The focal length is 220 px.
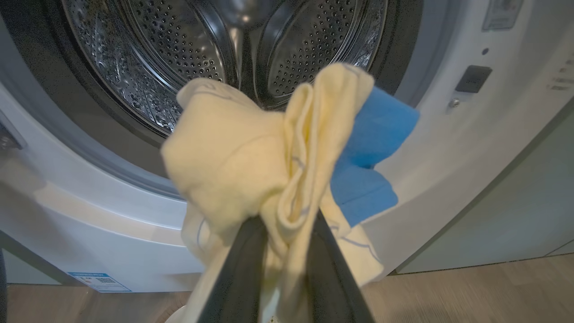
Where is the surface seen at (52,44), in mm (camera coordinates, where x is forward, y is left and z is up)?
(161, 188, 92)

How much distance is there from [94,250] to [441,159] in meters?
0.448

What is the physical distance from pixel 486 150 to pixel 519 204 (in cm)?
19.1

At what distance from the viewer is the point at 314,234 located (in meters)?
0.074

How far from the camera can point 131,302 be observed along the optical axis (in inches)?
17.48

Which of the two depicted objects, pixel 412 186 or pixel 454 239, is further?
pixel 454 239

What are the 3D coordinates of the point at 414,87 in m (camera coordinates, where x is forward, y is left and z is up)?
(0.172, -0.102, 0.057)

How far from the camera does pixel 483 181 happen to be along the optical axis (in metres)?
0.250

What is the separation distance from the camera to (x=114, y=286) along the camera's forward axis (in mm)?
403

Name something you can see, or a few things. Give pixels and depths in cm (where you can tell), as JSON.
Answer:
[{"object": "washing machine", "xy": [67, 216], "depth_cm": 22.9}, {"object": "clothes", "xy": [233, 157]}]

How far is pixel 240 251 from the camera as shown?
67 mm

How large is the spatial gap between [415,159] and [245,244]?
0.736 ft

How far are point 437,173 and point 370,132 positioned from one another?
0.179m

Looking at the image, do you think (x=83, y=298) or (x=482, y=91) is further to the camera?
(x=83, y=298)

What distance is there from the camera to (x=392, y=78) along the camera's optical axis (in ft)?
0.586

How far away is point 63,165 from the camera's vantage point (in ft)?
0.656

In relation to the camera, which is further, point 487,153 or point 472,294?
point 472,294

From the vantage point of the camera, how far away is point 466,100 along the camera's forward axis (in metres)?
0.186
